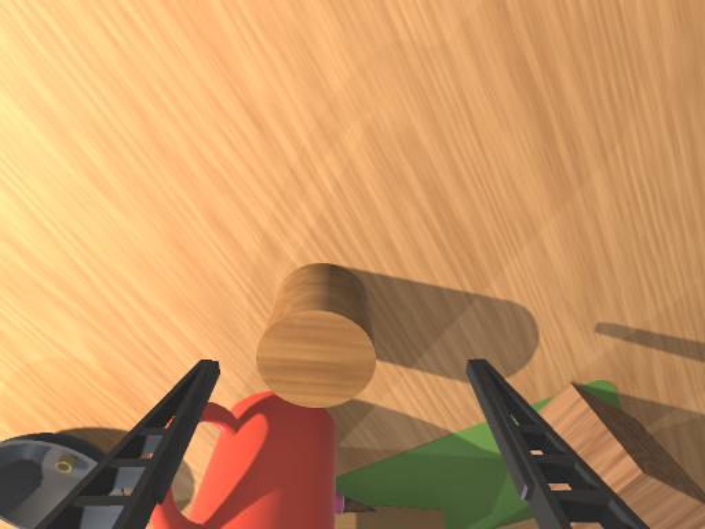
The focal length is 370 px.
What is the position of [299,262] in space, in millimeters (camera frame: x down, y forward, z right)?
(-1, 190, -28)

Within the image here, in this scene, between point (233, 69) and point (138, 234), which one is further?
point (138, 234)

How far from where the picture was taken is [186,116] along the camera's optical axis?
16.1cm

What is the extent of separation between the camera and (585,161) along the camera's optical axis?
0.566 feet

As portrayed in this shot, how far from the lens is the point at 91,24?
147 millimetres

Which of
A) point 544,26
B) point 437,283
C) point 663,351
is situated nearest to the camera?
point 544,26

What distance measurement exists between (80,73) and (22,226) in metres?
0.082

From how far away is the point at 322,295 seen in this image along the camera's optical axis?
0.158 m

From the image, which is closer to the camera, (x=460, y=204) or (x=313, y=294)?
(x=313, y=294)

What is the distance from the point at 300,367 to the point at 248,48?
0.443 feet

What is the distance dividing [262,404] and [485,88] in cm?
20.1

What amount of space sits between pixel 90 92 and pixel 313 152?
0.320ft

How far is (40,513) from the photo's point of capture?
243 millimetres

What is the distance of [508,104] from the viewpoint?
16.2 cm

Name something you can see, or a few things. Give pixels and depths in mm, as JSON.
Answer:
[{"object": "cube", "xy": [625, 460], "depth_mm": 178}, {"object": "bowl", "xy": [39, 474], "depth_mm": 243}, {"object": "mug", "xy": [263, 470], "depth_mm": 175}, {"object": "cylinder", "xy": [318, 338], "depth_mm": 152}, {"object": "nut", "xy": [65, 463], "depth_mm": 232}]

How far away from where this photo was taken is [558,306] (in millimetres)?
204

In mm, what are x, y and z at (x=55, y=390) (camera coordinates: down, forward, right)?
(76, 221, -179)

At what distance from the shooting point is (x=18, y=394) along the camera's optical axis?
8.71 inches
